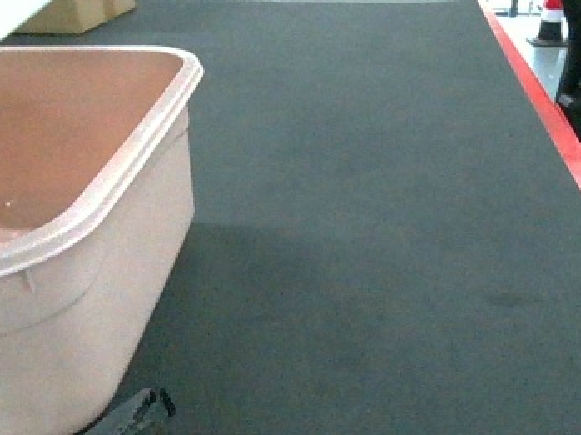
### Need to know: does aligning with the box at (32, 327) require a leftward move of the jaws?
Yes

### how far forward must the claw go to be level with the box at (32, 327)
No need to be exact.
I'd say 0.17m.

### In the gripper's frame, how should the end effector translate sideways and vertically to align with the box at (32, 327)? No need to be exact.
It's 0.17m to the left and 0.11m down in the gripper's frame.

